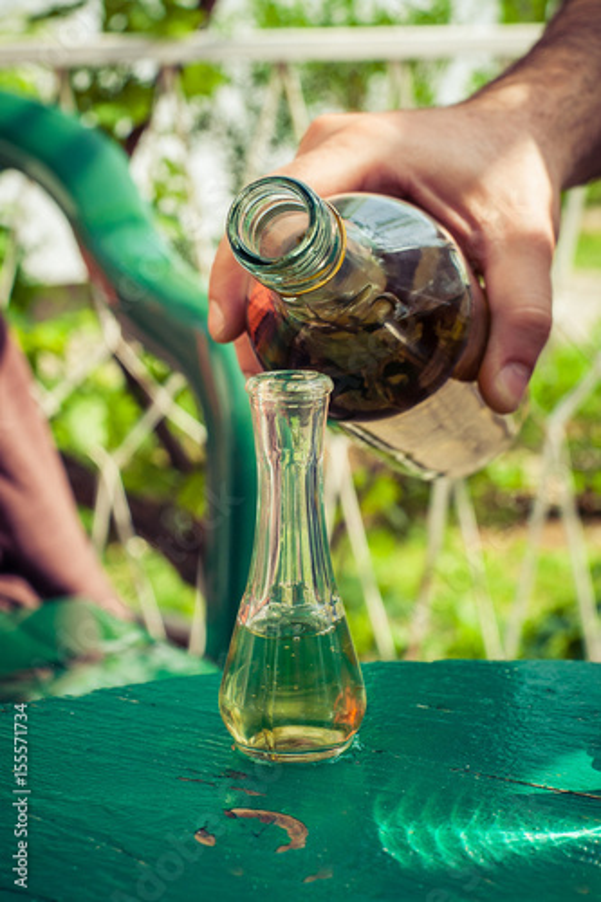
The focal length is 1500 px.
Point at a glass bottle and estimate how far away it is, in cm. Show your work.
Location: (291, 592)
Opposite edges: (287, 372), (295, 758)
Apparent span = √((295 - 287)² + (758 - 372)²) = 386 px
Physical span ≈ 12.0 cm
Distance from the camera = focal length · physical span / apparent span = 1500 · 12.0 / 386 = 46.6 cm
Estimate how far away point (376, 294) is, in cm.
53.4
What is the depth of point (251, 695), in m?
0.461
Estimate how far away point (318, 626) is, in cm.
46.9
